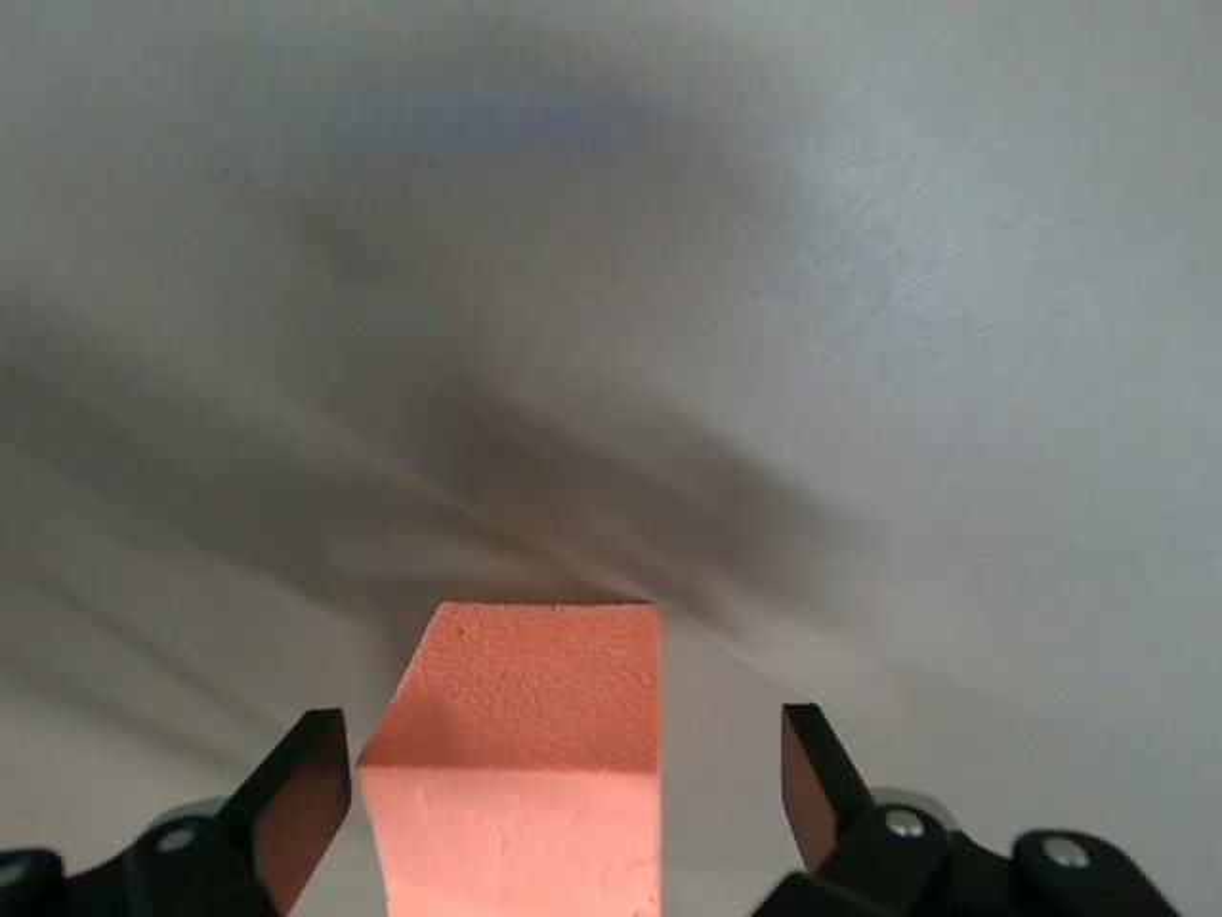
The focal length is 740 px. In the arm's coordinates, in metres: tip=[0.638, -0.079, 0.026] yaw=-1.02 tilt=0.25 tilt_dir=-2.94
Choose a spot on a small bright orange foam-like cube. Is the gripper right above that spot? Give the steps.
Small bright orange foam-like cube: pixel (506, 768)
Where the gripper would land: (567, 730)
Gap right in the image ≈ -0.006 m
Gap up in the image ≈ 0.015 m (measured in the arm's xy plane; from this camera angle, the point appears below the landing spot)
Image right, in the arm's axes = (cos(yaw), sin(yaw)) = (cos(-1.02), sin(-1.02)) = (0.523, -0.852)
Image up, in the arm's axes = (-sin(yaw), cos(yaw)) = (0.852, 0.523)
Move = gap right × image right + gap up × image up = -0.006 × (0.523, -0.852) + 0.015 × (0.852, 0.523) = (0.010, 0.013) m
New position = tip + move = (0.638, -0.079) + (0.010, 0.013) = (0.648, -0.066) m
Length of the move = √(0.010² + 0.013²) = 0.016 m
Lined up (within 0.02 m)? 0.016 < 0.02, so yes
